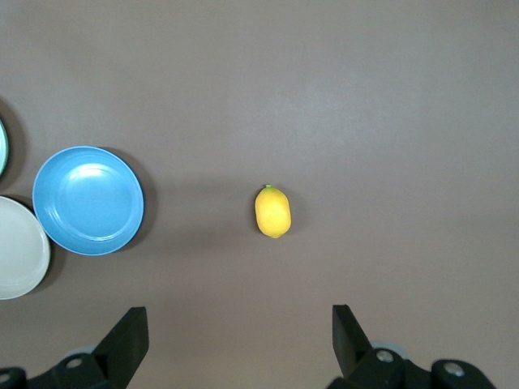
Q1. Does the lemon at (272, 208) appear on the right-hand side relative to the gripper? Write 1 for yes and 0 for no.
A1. 1

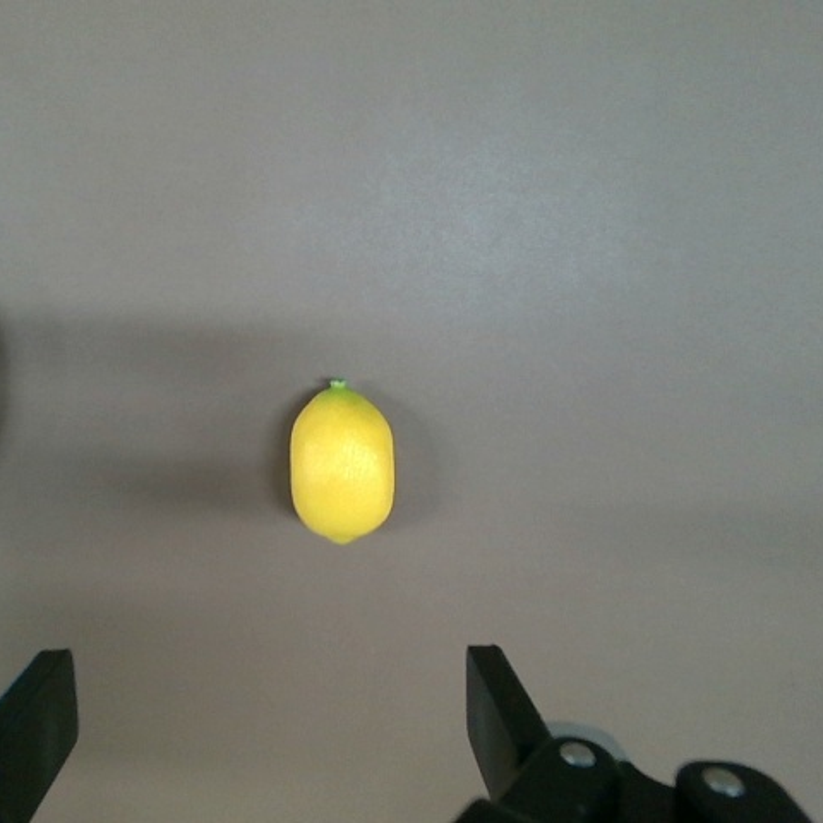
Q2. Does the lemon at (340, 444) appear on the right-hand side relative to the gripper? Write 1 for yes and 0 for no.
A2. 1

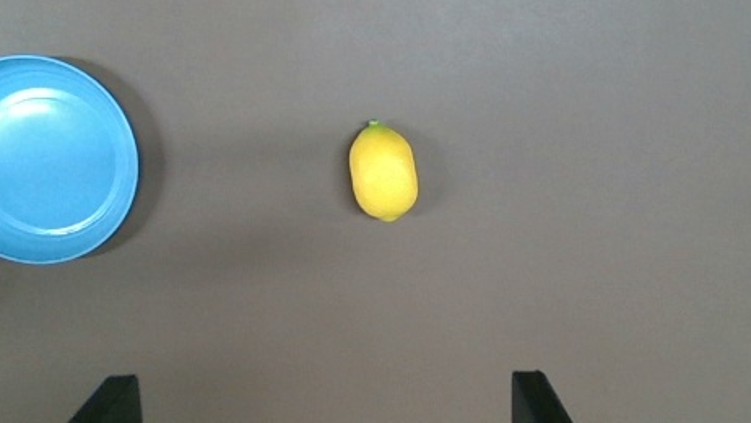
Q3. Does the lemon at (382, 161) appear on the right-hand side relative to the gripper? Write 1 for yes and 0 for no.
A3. 1

